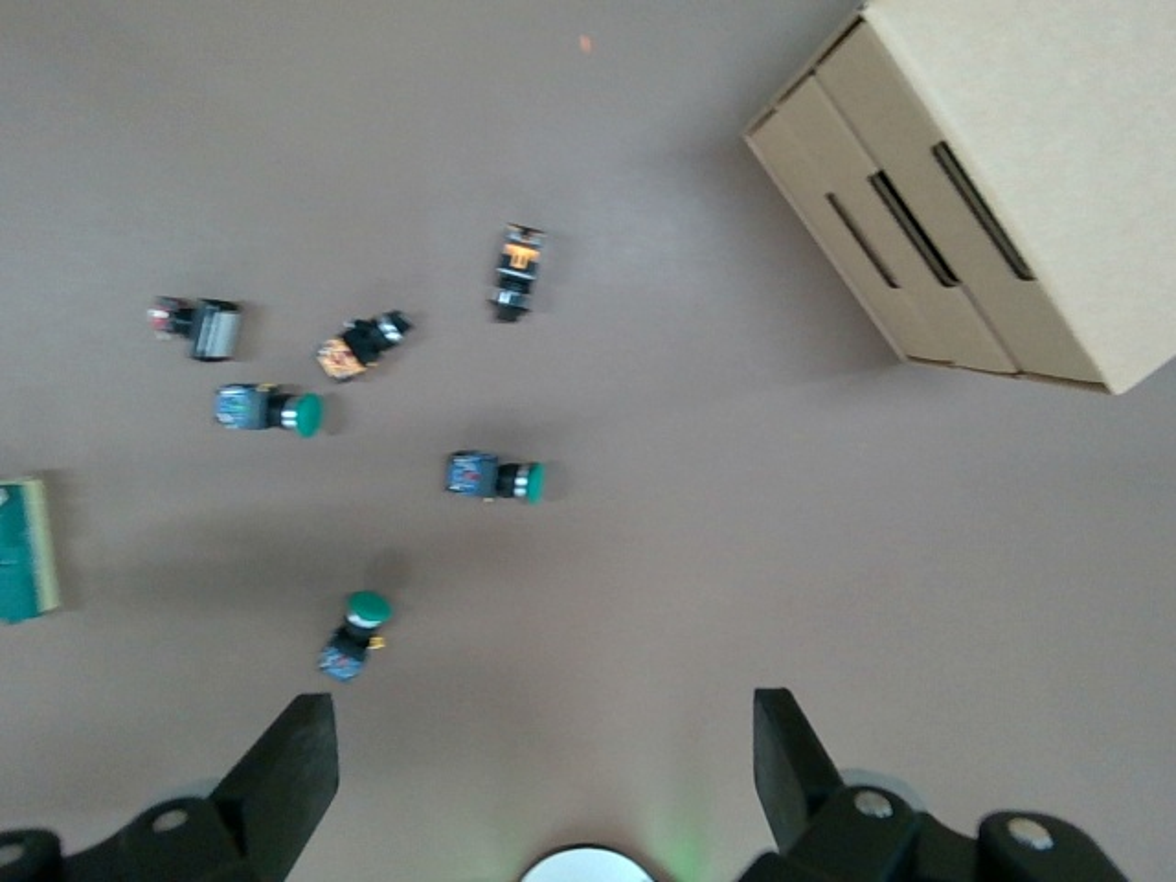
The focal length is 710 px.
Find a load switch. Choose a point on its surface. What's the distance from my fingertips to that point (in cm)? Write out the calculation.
Where the fingertips would meet: at (545, 702), depth ≈ 16.4 cm
Load switch: at (22, 548), depth ≈ 60.6 cm
Forward = object depth - fingertip depth = 60.6 - 16.4 = 44.2 cm
Right of the fingertips ≈ -47.9 cm
Down from the fingertips ≈ 3.0 cm
Distance = √(forward² + right² + down²) = √(44.2² + (-47.9)² + 3.0²) = 65.2 cm
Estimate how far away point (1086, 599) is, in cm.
67.4
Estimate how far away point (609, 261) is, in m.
0.60
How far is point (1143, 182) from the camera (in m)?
0.36
